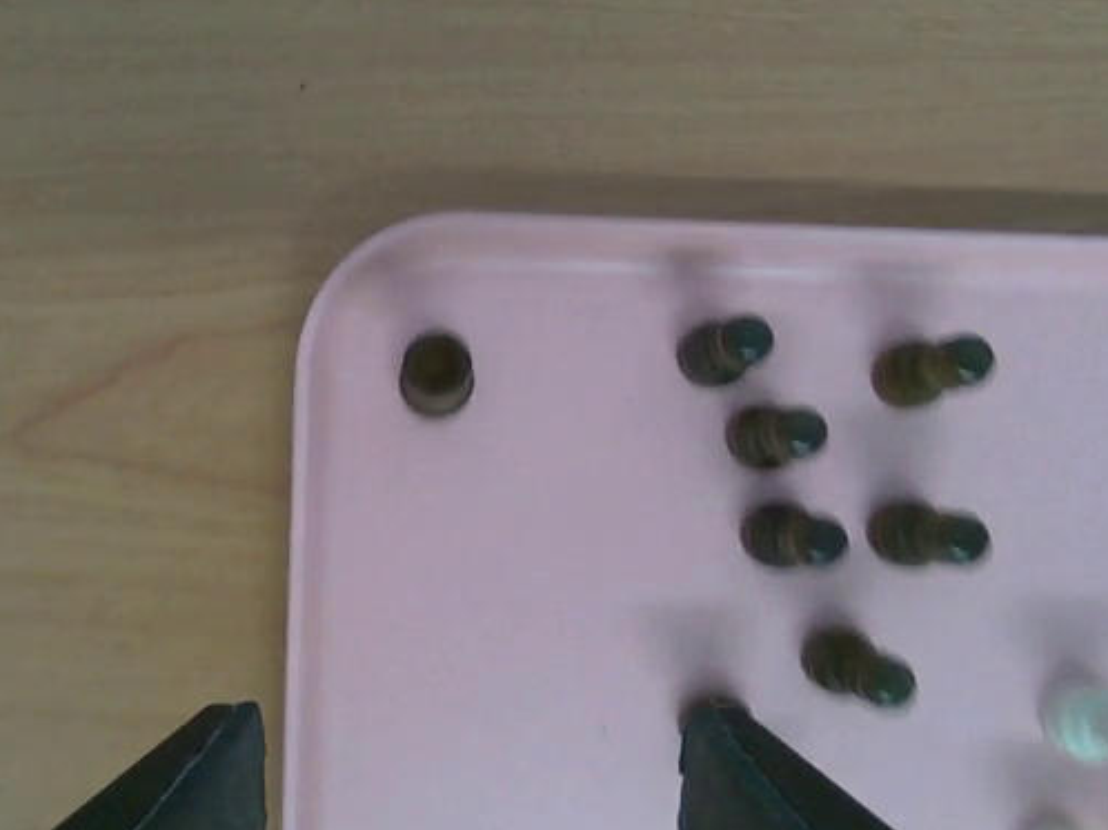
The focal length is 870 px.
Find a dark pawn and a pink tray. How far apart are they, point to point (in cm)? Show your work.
Dark pawn: pixel (915, 372), depth ≈ 18.5 cm
Pink tray: pixel (526, 579), depth ≈ 19.5 cm
Offset across the image ≈ 9.4 cm
Depth offset = 19.5 - 18.5 = 1.0 cm
Distance = sqrt(offset across the image^2 + depth offset^2) = sqrt(9.4^2 + 1.0^2) = 9.5 cm
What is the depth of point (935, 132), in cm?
20.6
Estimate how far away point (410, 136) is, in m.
0.20
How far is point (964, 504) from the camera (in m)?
0.20
